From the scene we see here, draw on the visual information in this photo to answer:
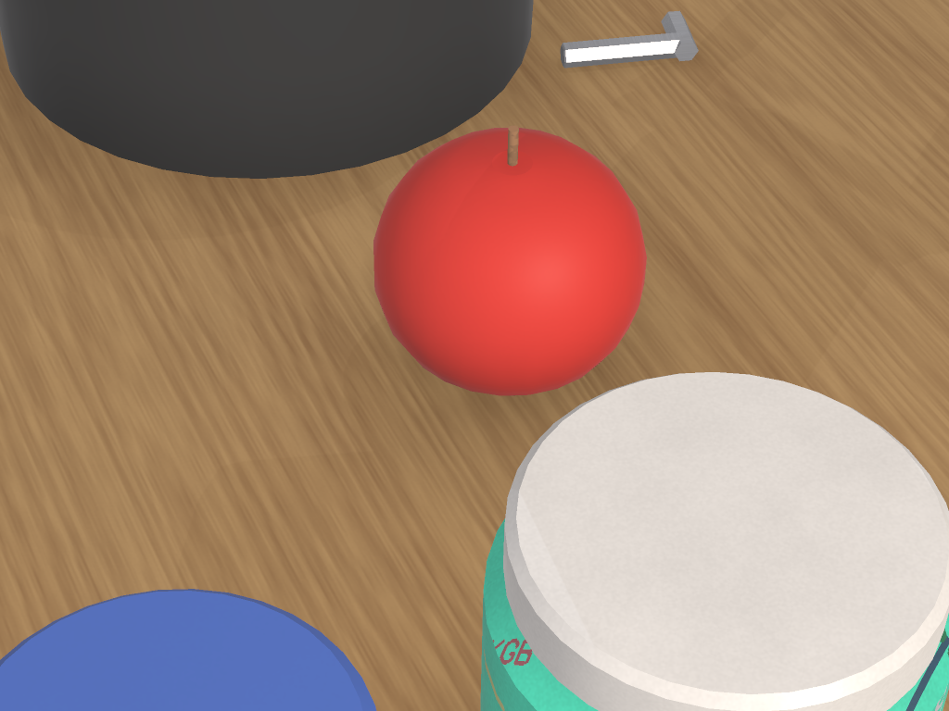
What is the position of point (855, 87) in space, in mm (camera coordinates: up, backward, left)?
(81, -619, -115)

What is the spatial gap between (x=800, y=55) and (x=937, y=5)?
5.5 centimetres

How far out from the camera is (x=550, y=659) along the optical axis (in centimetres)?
35.1

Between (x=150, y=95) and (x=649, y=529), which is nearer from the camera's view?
(x=649, y=529)

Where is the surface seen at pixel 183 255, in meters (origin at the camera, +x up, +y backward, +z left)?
(0.027, -0.559, 0.079)

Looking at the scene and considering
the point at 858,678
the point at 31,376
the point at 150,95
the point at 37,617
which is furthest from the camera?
the point at 150,95

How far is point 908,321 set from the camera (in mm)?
543

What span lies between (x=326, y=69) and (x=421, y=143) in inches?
1.80

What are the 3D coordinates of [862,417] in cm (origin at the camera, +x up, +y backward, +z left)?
(-1.2, -38.0, -7.2)

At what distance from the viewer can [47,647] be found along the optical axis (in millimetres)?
272

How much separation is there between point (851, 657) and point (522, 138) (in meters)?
0.20

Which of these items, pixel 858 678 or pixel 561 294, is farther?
pixel 561 294

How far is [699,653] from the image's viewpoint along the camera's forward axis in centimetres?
34.0

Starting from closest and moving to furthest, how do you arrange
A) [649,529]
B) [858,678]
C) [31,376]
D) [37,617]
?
[858,678], [649,529], [37,617], [31,376]

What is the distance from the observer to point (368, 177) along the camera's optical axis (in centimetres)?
58.5

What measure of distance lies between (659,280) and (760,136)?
0.239ft

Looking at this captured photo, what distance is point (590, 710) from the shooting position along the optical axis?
0.35 meters

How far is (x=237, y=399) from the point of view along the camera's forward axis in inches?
20.42

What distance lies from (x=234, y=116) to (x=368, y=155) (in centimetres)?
4.2

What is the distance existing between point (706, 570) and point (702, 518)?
0.01 m

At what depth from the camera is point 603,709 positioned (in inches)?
13.62

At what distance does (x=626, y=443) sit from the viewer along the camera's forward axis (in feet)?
1.23
